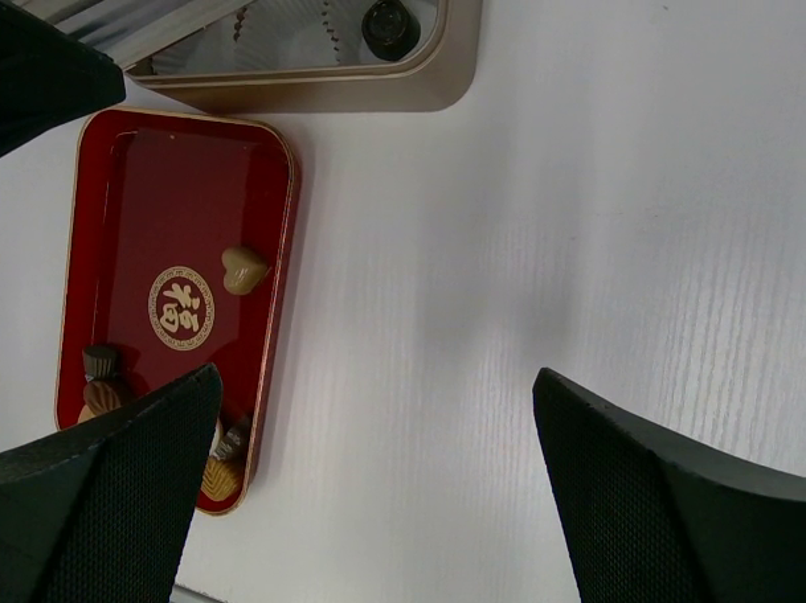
(1) How far across, left or right, is the red tray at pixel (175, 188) from the jaws? (in centimetres) A rough figure will do.
Solution: 13 centimetres left to line up with the red tray.
(2) What is the distance between the camera and the gold emblem? (in centimetres) A rough figure will do.
Solution: It's 34 centimetres away.
(3) tcp to the red tray along the approach axis, how far
(in centimetres) A rough figure will do.
Solution: Close to 20 centimetres.
(4) what sideways move puts the gripper in line with the gold emblem? (in centimetres) A rough figure will do.
Solution: Around 13 centimetres left.
